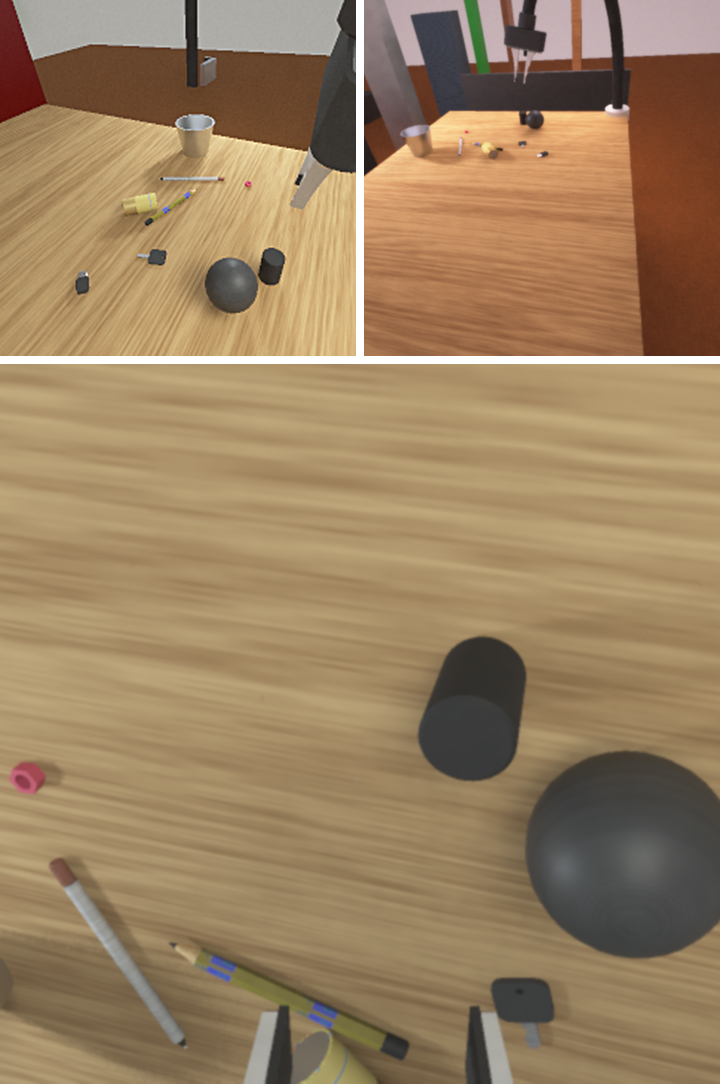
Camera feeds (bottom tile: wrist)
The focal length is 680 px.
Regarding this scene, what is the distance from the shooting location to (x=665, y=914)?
190 millimetres

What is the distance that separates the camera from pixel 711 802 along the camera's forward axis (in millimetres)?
199

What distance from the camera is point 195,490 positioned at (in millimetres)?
235

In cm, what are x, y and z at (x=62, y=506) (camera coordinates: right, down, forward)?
(-10.7, -7.8, 25.2)

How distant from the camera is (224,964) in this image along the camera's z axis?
0.35m

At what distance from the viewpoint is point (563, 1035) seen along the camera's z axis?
32.2 centimetres

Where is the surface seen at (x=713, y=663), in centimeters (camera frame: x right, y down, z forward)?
(11.5, -2.0, 21.6)

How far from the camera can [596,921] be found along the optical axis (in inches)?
7.81

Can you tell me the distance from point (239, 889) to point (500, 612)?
7.39 inches

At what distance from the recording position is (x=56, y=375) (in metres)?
0.23

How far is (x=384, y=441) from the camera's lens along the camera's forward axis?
8.28 inches

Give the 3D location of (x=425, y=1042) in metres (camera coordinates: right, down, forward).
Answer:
(0.034, 0.165, 0.352)

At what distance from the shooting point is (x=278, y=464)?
0.22m
